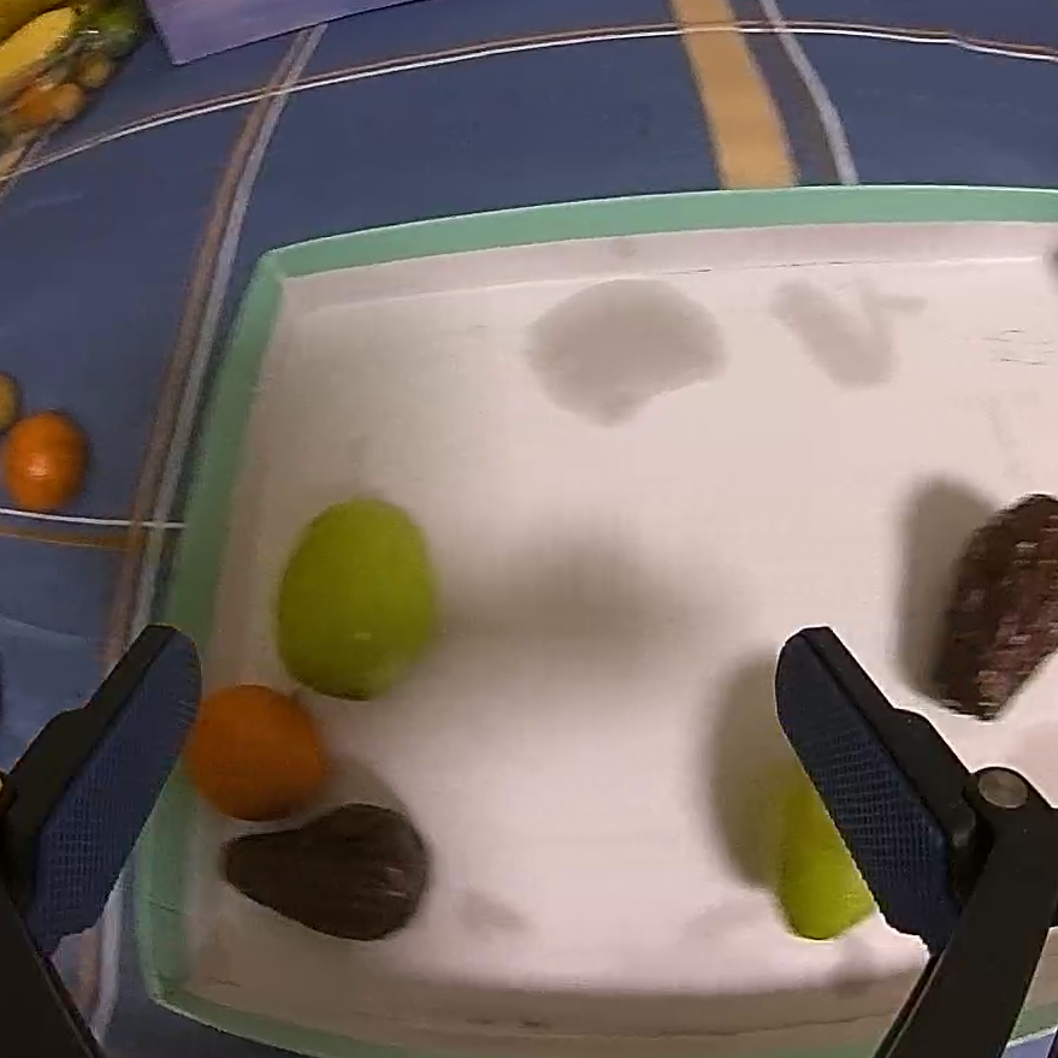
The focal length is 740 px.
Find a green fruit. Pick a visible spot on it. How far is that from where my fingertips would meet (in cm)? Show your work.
Where the fingertips would meet: pixel (488, 632), depth ≈ 12.9 cm
Green fruit: pixel (355, 598), depth ≈ 16.5 cm
Ahead = object depth - fingertip depth = 16.5 - 12.9 = 3.6 cm
Right of the fingertips ≈ -3.0 cm
Down from the fingertips ≈ 0.3 cm
Total distance = √(ahead² + right² + down²) = √(3.6² + (-3.0)² + 0.3²) = 4.7 cm
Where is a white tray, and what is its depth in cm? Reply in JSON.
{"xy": [849, 205], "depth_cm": 20.1}
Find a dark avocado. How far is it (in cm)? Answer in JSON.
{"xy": [327, 869], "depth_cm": 14.5}
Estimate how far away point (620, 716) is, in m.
0.172
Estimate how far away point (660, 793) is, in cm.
16.0
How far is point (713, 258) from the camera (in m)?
0.224
